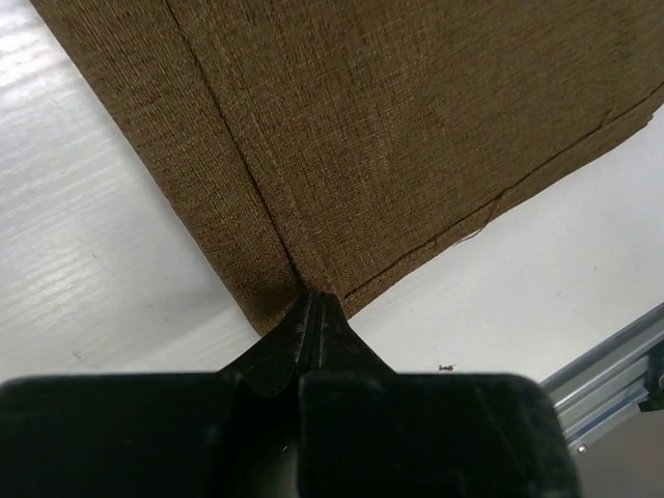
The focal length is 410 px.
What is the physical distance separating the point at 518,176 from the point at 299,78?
0.112 metres

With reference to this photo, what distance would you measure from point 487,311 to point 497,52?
0.134 metres

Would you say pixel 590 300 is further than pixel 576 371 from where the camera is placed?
No

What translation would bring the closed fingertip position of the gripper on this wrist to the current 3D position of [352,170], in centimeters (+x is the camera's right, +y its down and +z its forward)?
(1.2, -4.8, 0.2)

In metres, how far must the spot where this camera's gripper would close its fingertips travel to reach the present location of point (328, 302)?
0.022

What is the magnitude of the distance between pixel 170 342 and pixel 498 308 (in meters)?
0.173

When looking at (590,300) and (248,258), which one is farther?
(590,300)

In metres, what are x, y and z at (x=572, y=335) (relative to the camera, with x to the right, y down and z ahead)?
(0.162, 0.055, 0.276)

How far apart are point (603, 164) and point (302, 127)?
0.171m

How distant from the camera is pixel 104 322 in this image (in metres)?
0.145

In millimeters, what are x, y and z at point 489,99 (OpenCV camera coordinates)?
(62, -63, 162)

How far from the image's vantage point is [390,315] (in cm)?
20.0

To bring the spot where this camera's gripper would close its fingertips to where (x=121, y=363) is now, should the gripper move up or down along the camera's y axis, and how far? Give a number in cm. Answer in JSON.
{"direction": "down", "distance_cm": 2.5}

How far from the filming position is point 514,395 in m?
0.033

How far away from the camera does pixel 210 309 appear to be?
159mm

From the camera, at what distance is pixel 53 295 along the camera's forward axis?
0.439 feet

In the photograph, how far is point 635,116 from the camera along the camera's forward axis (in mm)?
198

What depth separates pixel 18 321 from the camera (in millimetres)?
133

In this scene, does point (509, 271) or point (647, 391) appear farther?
point (647, 391)

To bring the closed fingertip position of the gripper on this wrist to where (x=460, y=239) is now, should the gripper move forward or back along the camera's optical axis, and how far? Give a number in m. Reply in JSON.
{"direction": "forward", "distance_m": 0.036}

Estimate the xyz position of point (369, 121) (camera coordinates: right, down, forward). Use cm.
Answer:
(1.3, -4.8, 14.6)

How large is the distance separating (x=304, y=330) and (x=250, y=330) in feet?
0.244

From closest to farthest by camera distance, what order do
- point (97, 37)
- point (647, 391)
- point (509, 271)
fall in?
point (97, 37) → point (509, 271) → point (647, 391)

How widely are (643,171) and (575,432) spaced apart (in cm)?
22.9

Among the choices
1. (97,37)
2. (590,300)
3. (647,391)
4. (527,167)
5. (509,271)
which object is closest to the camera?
(97,37)

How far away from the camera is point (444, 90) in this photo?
15.3 centimetres

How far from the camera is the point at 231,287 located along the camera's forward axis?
151 mm
